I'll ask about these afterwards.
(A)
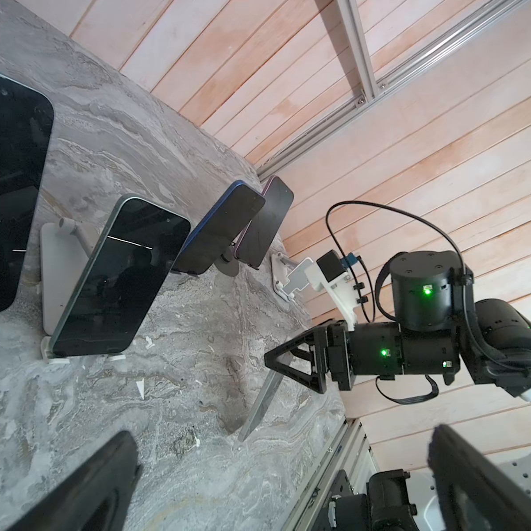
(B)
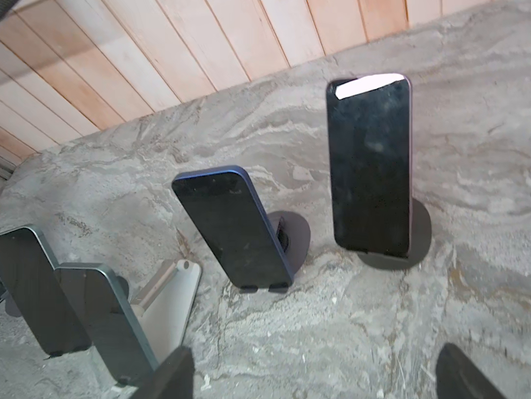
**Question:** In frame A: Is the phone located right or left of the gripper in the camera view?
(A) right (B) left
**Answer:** (B) left

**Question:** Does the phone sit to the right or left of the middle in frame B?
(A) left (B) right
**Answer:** (B) right

